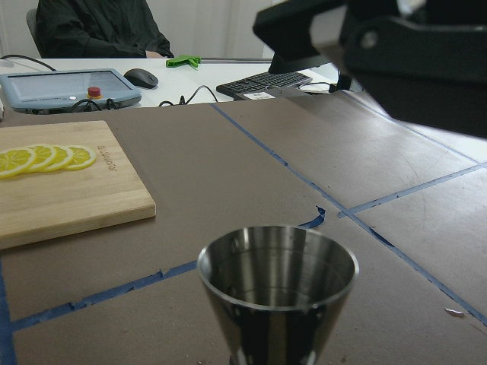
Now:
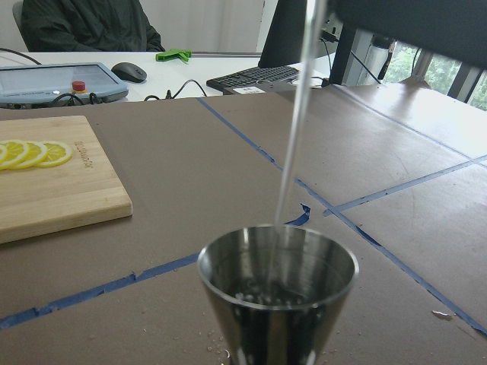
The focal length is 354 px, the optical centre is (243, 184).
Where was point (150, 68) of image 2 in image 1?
[161, 74]
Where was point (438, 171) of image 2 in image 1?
[447, 175]
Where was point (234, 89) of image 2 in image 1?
[245, 94]
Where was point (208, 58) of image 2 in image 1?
[216, 64]
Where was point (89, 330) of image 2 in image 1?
[122, 323]
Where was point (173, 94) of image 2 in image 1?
[186, 100]
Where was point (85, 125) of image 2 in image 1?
[106, 129]
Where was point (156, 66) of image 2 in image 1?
[167, 72]
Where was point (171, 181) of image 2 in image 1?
[190, 184]
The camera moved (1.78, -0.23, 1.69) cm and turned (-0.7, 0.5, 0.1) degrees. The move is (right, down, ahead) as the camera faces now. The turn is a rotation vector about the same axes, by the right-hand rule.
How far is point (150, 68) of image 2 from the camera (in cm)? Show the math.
In image 1: (161, 74)
Lens distortion: small
With the camera's turn undone = (161, 74) rotated by (0.7, -0.5, -0.1) degrees = (157, 69)
Shift in x = 157 - 150 = 7 px, too small to triangulate
Depth by eye ≈ 115.0 cm
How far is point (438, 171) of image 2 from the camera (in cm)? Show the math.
In image 1: (447, 175)
Lens distortion: small
With the camera's turn undone = (447, 175) rotated by (0.7, -0.5, -0.1) degrees = (443, 170)
Shift in x = 443 - 438 = 5 px, too small to triangulate
Depth by eye ≈ 62.2 cm
